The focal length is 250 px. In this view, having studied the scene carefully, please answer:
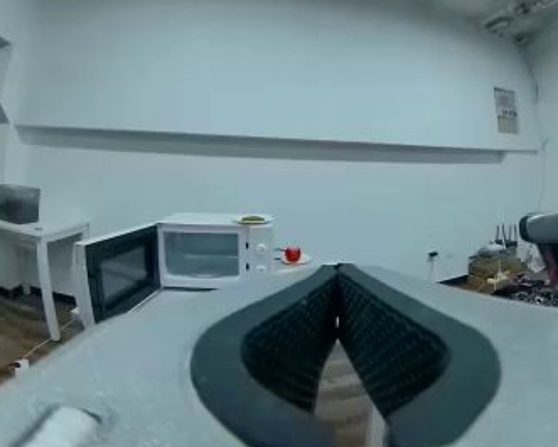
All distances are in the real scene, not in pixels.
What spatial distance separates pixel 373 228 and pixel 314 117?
3.627 ft

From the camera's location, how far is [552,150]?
6.298 ft

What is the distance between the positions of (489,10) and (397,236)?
279.2 cm

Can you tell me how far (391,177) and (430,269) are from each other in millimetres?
1025

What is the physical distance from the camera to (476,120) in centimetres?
195.3

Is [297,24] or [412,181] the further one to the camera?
[412,181]

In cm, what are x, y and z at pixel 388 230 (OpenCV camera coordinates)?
(97.0, 9.6, 219.9)

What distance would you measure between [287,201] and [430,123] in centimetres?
150.1

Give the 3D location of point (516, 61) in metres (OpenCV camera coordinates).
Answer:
(2.956, -1.864, 1.840)

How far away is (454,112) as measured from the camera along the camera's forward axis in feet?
6.310

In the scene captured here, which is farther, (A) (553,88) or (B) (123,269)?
(A) (553,88)

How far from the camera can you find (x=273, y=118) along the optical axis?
1858mm

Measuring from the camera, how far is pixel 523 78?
1.885m

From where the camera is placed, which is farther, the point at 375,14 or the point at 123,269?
the point at 375,14

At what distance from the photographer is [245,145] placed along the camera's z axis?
201.5 centimetres

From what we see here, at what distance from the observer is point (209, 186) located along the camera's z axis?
2.065 metres

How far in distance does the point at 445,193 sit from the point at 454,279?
938mm

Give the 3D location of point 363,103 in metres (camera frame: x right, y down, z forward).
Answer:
(0.685, -0.983, 1.869)

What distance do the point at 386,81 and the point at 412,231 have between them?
143.3cm

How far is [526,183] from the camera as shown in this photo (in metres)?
2.206

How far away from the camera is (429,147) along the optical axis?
6.787 ft
